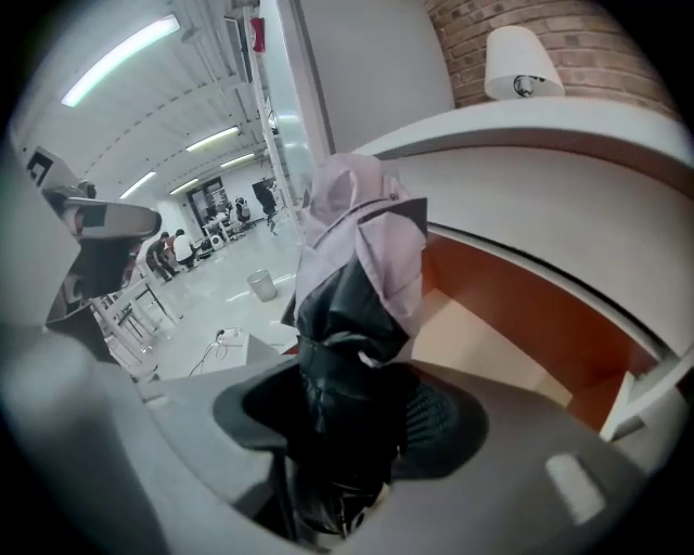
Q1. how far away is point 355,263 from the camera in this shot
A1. 0.071 m

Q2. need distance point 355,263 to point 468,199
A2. 0.127 m

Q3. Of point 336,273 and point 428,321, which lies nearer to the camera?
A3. Point 336,273

